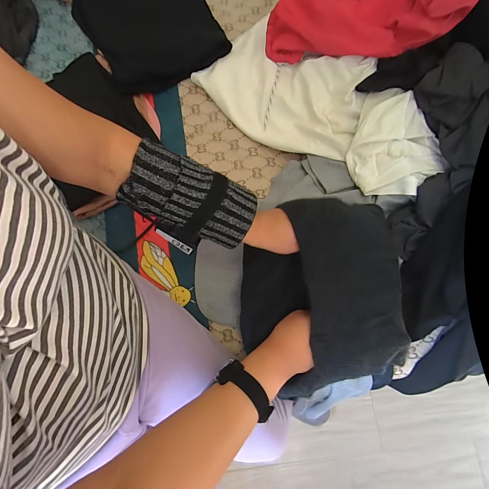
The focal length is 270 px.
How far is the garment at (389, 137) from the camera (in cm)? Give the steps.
Opposite edges: (404, 91), (403, 195)
Physical size ≈ 18.2 cm
Size in pixels = sqrt((404 - 403)^2 + (195 - 91)^2) = 104 px
Distance = focal length * physical size / size in pixels = 270 * 18.2 / 104 = 47.2 cm
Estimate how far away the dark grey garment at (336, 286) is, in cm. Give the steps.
Opposite edges: (306, 199), (306, 397)
Physical size ≈ 28.5 cm
Size in pixels = 397 - 199 = 198 px
Distance = focal length * physical size / size in pixels = 270 * 28.5 / 198 = 38.9 cm
